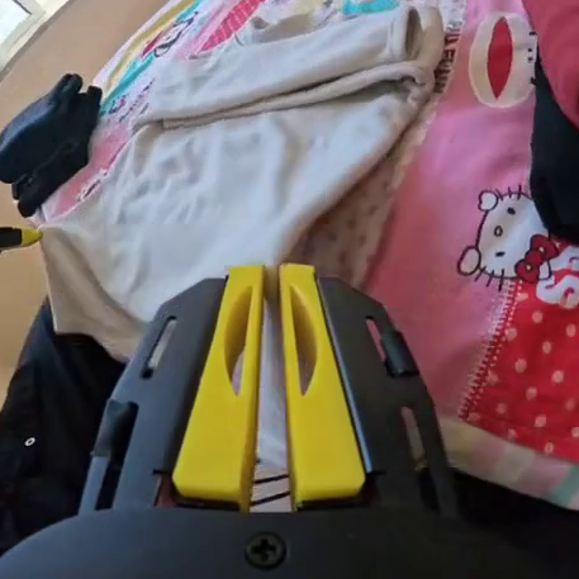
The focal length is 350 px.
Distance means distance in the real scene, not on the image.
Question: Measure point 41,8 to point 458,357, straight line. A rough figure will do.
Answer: 304 centimetres.

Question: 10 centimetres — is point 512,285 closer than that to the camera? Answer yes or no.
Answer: No.

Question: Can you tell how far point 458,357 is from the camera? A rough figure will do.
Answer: 32 centimetres.

